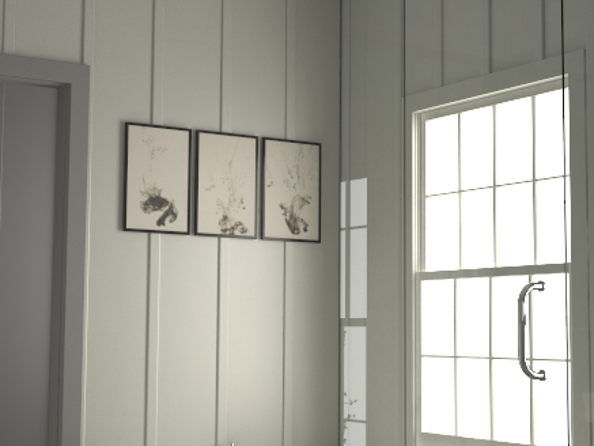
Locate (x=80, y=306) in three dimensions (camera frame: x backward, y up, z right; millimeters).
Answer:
(-4835, -340, -879)

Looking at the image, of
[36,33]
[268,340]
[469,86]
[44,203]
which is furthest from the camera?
[44,203]

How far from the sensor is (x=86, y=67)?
4.93m

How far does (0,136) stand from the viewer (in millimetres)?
6068

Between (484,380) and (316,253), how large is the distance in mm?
2569

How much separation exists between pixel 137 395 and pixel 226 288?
61cm

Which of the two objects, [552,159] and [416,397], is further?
[416,397]

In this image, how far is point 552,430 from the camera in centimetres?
278

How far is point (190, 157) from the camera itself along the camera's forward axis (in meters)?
5.17

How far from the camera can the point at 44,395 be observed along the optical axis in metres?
6.11

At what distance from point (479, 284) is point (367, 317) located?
1.54 ft

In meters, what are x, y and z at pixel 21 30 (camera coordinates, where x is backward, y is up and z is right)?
(-4.81, 0.78, -1.12)

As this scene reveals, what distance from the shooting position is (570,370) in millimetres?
2747

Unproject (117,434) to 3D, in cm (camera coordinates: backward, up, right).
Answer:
(-490, -87, -74)

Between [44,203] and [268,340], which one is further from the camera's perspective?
[44,203]

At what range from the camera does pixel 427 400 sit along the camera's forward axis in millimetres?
3156

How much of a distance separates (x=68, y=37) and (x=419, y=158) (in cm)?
219

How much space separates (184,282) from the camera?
16.8 feet

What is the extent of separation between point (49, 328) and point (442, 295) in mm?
3461

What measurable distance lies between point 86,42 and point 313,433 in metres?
2.00

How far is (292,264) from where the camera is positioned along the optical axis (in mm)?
5427

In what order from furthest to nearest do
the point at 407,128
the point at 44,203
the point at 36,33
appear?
the point at 44,203
the point at 36,33
the point at 407,128

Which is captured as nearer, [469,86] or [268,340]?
[469,86]
